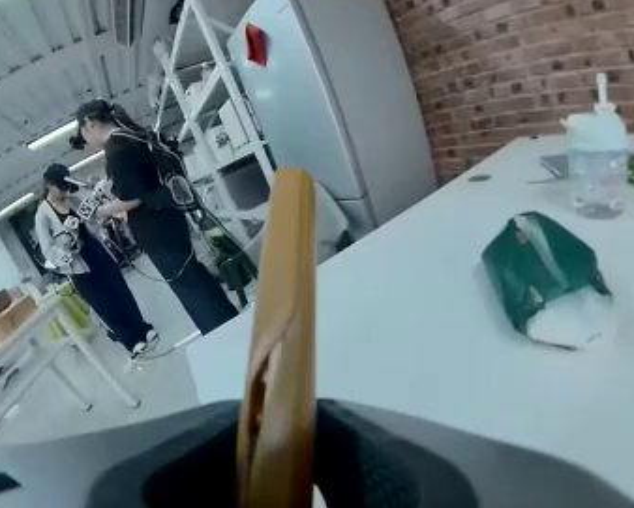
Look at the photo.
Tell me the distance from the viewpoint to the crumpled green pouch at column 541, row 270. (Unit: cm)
21.0
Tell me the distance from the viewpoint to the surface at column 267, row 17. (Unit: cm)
86.6
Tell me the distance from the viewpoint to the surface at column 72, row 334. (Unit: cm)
111.6
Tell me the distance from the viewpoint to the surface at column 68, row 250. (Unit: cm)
150.6
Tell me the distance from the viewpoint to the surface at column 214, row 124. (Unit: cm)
207.1
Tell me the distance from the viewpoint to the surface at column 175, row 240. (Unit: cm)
130.8
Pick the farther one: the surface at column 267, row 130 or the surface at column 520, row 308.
surface at column 267, row 130
